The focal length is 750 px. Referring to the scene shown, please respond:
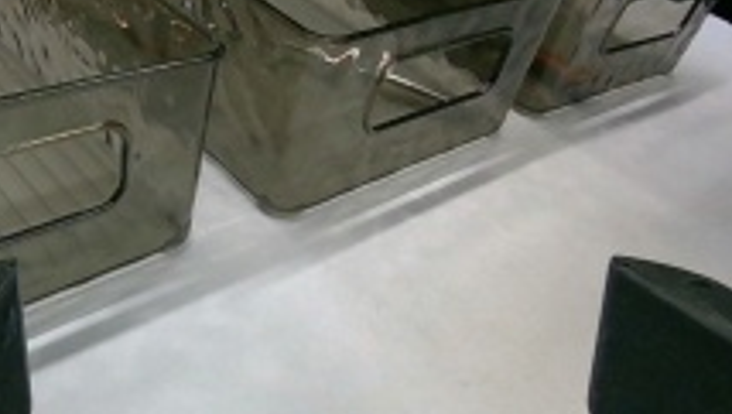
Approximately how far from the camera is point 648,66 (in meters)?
0.461

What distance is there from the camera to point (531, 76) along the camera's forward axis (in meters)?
0.394

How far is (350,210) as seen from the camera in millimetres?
301

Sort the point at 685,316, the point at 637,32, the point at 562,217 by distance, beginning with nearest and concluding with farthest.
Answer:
the point at 685,316 < the point at 562,217 < the point at 637,32

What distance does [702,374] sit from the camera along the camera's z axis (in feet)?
0.282

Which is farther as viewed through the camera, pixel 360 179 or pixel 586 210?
pixel 586 210

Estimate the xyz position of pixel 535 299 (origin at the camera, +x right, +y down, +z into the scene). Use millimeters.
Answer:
(62, 35, 288)

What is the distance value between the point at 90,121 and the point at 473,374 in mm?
145

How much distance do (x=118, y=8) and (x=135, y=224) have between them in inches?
3.01

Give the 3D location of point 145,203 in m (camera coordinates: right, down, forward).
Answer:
(-0.071, -0.001, 0.230)

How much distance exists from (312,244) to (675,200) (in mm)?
190

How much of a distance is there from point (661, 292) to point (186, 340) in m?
0.164

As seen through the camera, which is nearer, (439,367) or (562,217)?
(439,367)

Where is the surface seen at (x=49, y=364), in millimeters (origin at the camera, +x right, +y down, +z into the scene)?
(-92, 46, 204)

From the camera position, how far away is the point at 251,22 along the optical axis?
253mm

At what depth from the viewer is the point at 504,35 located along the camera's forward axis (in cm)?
32.5

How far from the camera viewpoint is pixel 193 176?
0.240 m

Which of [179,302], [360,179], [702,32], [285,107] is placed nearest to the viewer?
[179,302]

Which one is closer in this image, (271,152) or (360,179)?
(271,152)

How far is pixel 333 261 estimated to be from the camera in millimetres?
273

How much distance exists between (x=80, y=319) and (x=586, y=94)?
12.07 inches

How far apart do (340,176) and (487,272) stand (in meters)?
0.067

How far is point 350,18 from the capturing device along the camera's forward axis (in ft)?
1.429
